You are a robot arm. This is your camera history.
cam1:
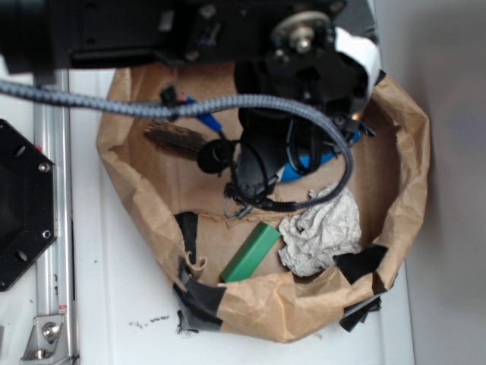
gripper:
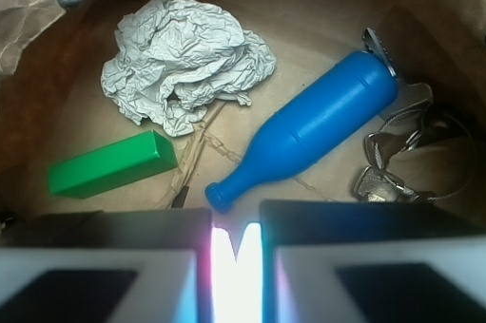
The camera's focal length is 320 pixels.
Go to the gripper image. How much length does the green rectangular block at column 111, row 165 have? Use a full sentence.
Judging from the image, the green rectangular block at column 111, row 165 is about 2.7 inches long.
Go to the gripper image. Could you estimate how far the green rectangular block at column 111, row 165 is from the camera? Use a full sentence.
The distance from the camera to the green rectangular block at column 111, row 165 is 6.2 inches.
